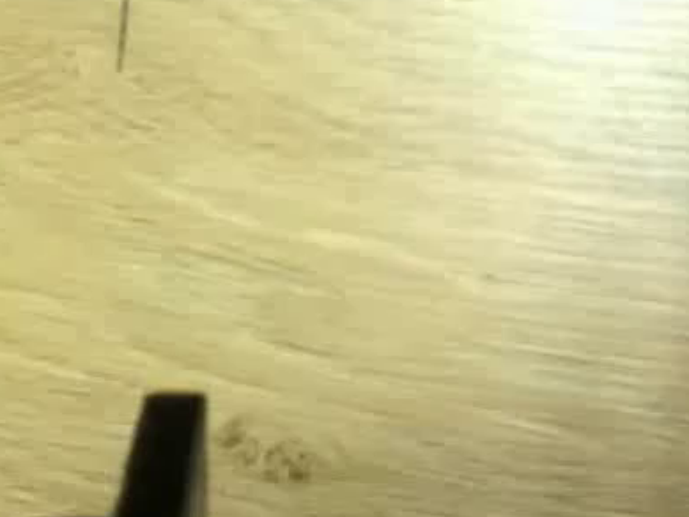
The distance from the camera to pixel <213, 15> is 316 millimetres.
The Euclidean distance from pixel <323, 75> to pixel <231, 91> measures 23 millimetres.
Along the camera's viewing axis, pixel <323, 75> is 311 millimetres out.
From where the picture was taken, pixel <231, 91> is about 316 millimetres away.
The camera sees pixel <553, 455> at a depth of 304 millimetres.
